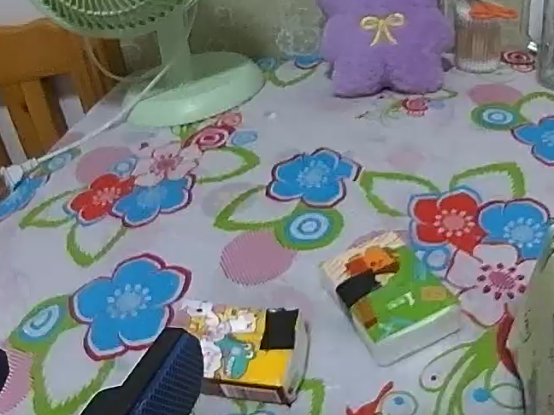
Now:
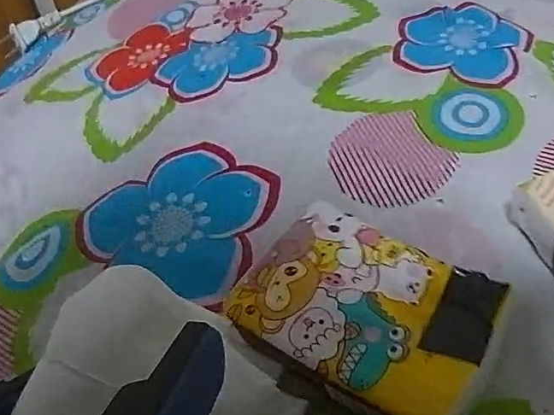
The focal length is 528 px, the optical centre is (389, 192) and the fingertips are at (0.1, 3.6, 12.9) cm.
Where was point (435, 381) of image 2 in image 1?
[272, 362]
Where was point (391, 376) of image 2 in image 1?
[250, 366]
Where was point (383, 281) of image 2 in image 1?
[233, 327]
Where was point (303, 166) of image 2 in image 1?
[205, 265]
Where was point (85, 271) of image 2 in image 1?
[77, 329]
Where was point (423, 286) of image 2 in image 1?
[254, 323]
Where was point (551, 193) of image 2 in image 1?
[336, 266]
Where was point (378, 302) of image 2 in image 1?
[234, 336]
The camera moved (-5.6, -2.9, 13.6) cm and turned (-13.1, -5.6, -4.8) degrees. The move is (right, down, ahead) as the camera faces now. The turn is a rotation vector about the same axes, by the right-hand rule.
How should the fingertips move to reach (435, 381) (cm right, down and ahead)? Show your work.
Same point in image 1: (272, 362)
Lens distortion: noticeable, but triangulation still works here
Corrected for the turn = (272, 362) rotated by (13.1, 5.6, 4.8) degrees = (321, 227)
Shift in y = 227 - 381 = -154 px
Pixels from centre = 227 - 192 = 35 px
Depth = (focal length * move down - pixels from centre * move ahead) / shift = (528 * (-2.9) - 35 * 13.6) / (-154) = (-1531.2 - 476) / (-154) = -2007.2 / (-154) = 13.0 cm
Right of the camera: about 1.2 cm
Down from the camera: about 4.9 cm
Offset = (right, down, depth) - fingertips = (1.2, 4.9, 13.0) - (0.1, 3.6, 12.9) = (1.1, 1.3, 0.1) cm
Between the fingers? maybe
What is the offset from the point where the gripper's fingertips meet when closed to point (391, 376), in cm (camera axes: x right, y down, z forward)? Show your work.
Same point in image 1: (250, 366)
Lens distortion: noticeable, but triangulation still works here
Corrected for the turn = (250, 366) rotated by (13.1, 5.6, 4.8) degrees = (301, 228)
Shift in y = 228 - 376 = -148 px
Pixels from centre = 228 - 192 = 36 px
Depth = (focal length * move down - pixels from centre * move ahead) / shift = (528 * (-2.9) - 36 * 13.6) / (-148) = (-1531.2 - 489.6) / (-148) = -2020.8 / (-148) = 13.7 cm
Right of the camera: about 0.0 cm
Down from the camera: about 4.9 cm
Offset = (right, down, depth) - fingertips = (0.0, 4.9, 13.7) - (0.1, 3.6, 12.9) = (-0.1, 1.3, 0.8) cm
Between the fingers? maybe
